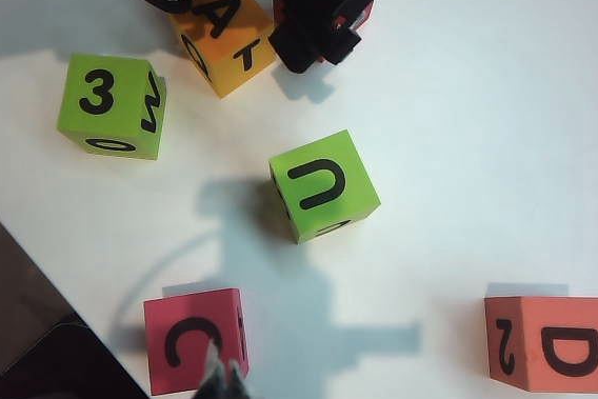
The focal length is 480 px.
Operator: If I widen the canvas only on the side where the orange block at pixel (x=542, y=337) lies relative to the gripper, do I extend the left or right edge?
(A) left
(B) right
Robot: B
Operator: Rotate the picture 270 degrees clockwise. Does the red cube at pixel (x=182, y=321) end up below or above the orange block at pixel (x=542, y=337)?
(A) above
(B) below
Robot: B
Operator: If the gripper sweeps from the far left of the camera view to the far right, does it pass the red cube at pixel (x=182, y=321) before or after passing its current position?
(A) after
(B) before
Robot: B
